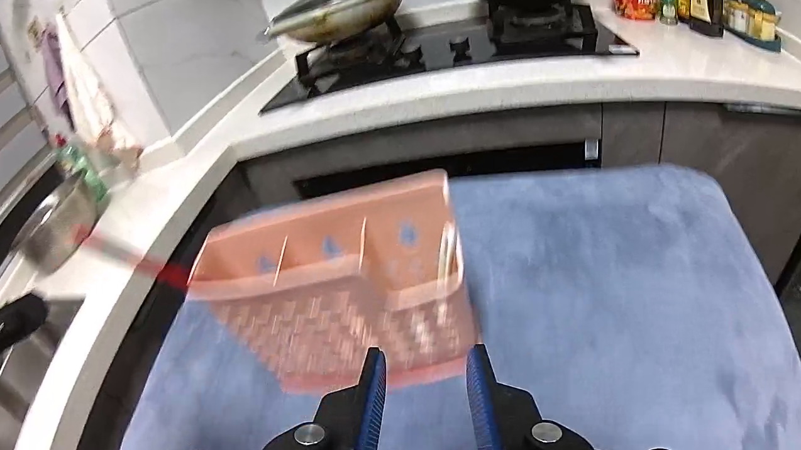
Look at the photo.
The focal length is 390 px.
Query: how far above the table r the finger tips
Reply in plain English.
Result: The tool tip's height over the table is 172 mm.
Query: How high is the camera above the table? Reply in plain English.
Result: The lens's height over the table is 289 mm.
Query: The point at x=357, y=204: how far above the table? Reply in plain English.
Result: The point at x=357, y=204 is 140 mm above the table.
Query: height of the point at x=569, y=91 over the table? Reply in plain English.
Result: Measured up from the table, the point at x=569, y=91 is at 30 mm.
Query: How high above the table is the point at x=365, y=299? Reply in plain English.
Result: Measured up from the table, the point at x=365, y=299 is at 115 mm.
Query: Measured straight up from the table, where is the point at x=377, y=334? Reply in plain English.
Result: Measured up from the table, the point at x=377, y=334 is at 76 mm.
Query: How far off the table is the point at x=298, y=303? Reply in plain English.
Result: Measured up from the table, the point at x=298, y=303 is at 124 mm.
